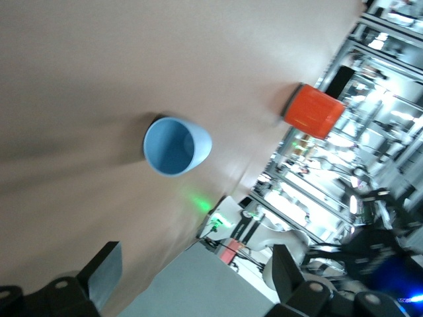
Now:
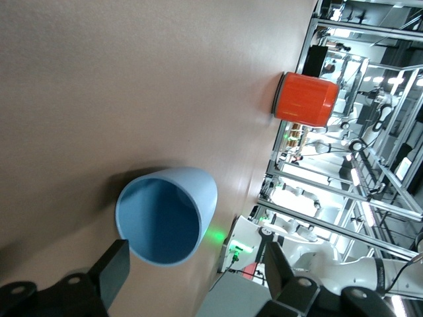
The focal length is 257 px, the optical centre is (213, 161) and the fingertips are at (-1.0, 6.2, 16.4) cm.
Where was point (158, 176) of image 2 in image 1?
[177, 121]
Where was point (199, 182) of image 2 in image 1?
[202, 136]
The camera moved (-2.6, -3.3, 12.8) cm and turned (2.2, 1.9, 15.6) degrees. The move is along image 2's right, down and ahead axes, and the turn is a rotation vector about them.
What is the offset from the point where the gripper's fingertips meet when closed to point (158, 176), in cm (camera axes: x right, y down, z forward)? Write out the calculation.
In image 1: (177, 121)
Lens distortion: small
With the camera's turn undone = (177, 121) rotated by (-2.2, -1.9, -15.6) degrees = (160, 143)
Shift in y = 143 − 176 = -33 px
Pixels from centre = 143 − 161 = -18 px
Depth = (focal length × move down − pixels from centre × move ahead) ÷ shift = (257 × (-3.3) − (-18) × 12.8) ÷ (-33) = (-848.1 − (-230.4)) ÷ (-33) = -617.7 ÷ (-33) = 18.7 cm
Right of the camera = (x − centre x) × depth ÷ focal length = (158 − 213) × 18.7 ÷ 257 = -4.0 cm
Down from the camera = (y − centre y) × depth ÷ focal length = (176 − 161) × 18.7 ÷ 257 = 1.1 cm
From the fingertips = (right, down, depth) − fingertips = (-4.0, 1.1, 18.7) − (-1.0, 6.2, 16.4) = (-3.0, -5.1, 2.3) cm
Would the fingertips close on that exact spot? no
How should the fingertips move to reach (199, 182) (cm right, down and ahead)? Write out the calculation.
In image 1: (202, 136)
Lens distortion: small
With the camera's turn undone = (202, 136) rotated by (-2.2, -1.9, -15.6) degrees = (189, 151)
Shift in y = 151 − 182 = -31 px
Pixels from centre = 151 − 161 = -10 px
Depth = (focal length × move down − pixels from centre × move ahead) ÷ shift = (257 × (-3.3) − (-10) × 12.8) ÷ (-31) = (-848.1 − (-128)) ÷ (-31) = -720.1 ÷ (-31) = 23.2 cm
Right of the camera = (x − centre x) × depth ÷ focal length = (199 − 213) × 23.2 ÷ 257 = -1.3 cm
Down from the camera = (y − centre y) × depth ÷ focal length = (182 − 161) × 23.2 ÷ 257 = 1.9 cm
From the fingertips = (right, down, depth) − fingertips = (-1.3, 1.9, 23.2) − (-1.0, 6.2, 16.4) = (-0.3, -4.3, 6.8) cm
Would the fingertips close on that exact spot? no
